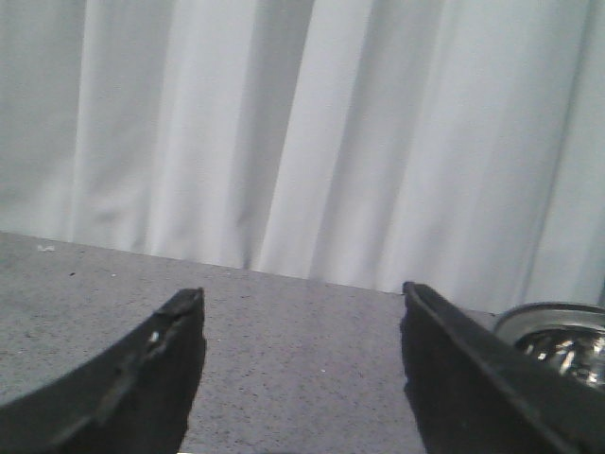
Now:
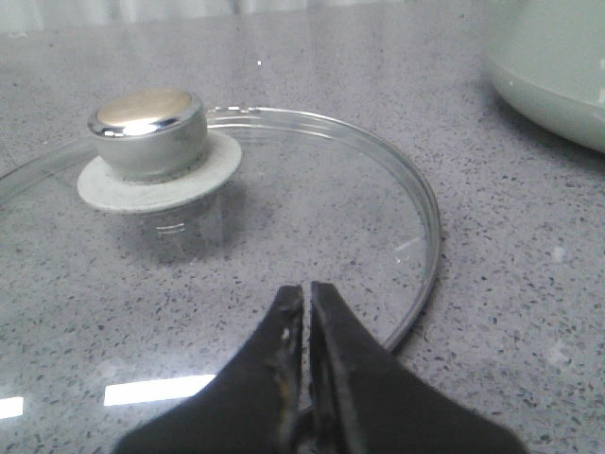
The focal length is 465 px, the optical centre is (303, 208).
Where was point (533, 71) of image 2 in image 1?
out of view
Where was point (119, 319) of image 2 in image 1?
out of view
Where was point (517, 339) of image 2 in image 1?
out of view
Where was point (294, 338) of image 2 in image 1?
on the gripper
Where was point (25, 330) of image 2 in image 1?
out of view
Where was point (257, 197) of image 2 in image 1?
out of view
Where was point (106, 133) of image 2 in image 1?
out of view
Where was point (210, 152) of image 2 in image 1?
out of view
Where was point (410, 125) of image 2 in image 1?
out of view
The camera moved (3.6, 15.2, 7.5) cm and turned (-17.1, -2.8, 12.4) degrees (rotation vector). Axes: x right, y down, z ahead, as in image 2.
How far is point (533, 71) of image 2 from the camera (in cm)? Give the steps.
Match in image 1: out of view, so can't triangulate
Depth ≈ 24.7 cm
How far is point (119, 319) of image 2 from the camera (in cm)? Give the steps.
Match in image 1: out of view, so can't triangulate
Depth ≈ 18.5 cm
